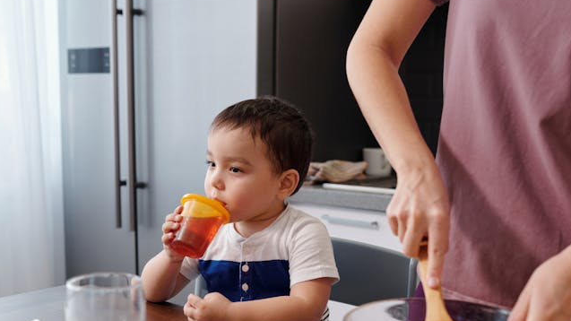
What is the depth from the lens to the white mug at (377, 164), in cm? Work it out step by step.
Edges: (377, 147), (377, 177)
Physical size across the line of sight ~ 12.3 cm
Size in the image = 177 - 147 = 30 px
Focal length ~ 740 px
Distance from the camera = focal length * physical size / size in the image = 740 * 12.3 / 30 = 303.4 cm
